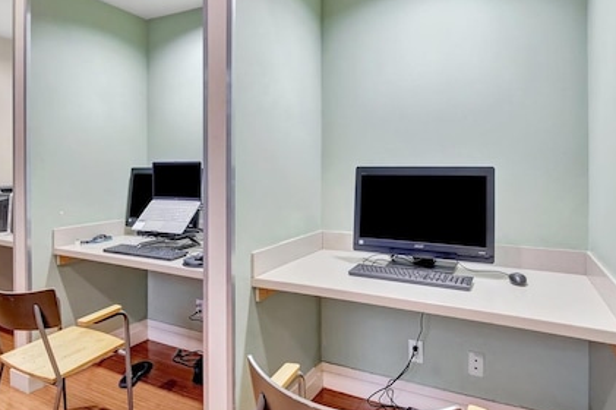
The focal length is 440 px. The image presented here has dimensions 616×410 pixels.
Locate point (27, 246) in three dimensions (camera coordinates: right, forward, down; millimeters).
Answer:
(-1585, 2290, 238)

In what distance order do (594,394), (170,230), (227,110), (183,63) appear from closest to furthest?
1. (227,110)
2. (594,394)
3. (170,230)
4. (183,63)

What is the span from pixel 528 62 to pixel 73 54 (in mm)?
2487

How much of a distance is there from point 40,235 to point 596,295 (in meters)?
2.65

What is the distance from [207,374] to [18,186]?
1.53 meters

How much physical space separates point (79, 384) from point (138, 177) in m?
1.32

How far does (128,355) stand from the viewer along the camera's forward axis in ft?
6.36

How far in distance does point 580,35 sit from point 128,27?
2643mm

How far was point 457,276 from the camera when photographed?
1.99 meters

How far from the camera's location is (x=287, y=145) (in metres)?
2.18

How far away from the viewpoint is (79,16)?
2.53 m

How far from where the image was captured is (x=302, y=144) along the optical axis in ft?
7.70

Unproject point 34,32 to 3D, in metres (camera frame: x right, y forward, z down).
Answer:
(-1.53, 2.23, -0.96)

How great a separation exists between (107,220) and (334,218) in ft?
4.98

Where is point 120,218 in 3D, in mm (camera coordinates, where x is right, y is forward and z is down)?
(-1319, 2935, 98)

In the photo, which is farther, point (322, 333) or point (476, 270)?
point (322, 333)

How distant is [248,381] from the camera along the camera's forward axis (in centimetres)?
192

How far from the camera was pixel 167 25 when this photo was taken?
301cm

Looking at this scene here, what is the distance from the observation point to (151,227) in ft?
8.36

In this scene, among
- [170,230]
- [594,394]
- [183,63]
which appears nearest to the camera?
[594,394]

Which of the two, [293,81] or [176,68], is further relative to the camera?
[176,68]

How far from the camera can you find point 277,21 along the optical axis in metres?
2.04

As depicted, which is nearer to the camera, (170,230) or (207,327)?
(207,327)
